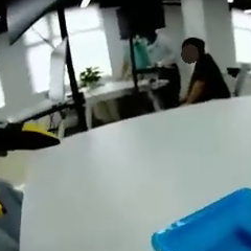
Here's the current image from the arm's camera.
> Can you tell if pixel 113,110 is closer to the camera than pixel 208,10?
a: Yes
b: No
a
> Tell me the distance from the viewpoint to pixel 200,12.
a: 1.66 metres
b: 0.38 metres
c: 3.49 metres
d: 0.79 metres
c
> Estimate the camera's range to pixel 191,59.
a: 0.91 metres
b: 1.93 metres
b
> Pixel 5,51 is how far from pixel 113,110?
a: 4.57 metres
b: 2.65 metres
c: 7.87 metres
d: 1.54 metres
b
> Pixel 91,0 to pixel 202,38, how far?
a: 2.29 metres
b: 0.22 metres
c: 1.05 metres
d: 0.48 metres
a
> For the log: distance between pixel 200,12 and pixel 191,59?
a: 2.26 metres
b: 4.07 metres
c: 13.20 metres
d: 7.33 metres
a
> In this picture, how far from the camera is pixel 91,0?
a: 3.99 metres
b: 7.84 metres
a
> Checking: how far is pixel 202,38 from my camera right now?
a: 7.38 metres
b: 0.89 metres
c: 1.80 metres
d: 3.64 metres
d
